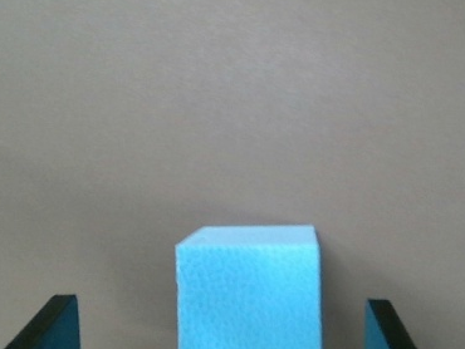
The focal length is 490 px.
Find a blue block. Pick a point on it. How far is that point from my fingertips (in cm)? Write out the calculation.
Where the fingertips would meet: pixel (226, 308), depth ≈ 16.4 cm
Blue block: pixel (251, 309), depth ≈ 18.2 cm
Ahead = object depth − fingertip depth = 18.2 − 16.4 = 1.8 cm
Right of the fingertips ≈ 0.8 cm
Down from the fingertips ≈ 0.7 cm
Total distance = √(ahead² + right² + down²) = √(1.8² + 0.8² + 0.7²) = 2.1 cm
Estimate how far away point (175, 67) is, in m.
0.27
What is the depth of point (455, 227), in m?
0.25
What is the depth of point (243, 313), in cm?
18.2
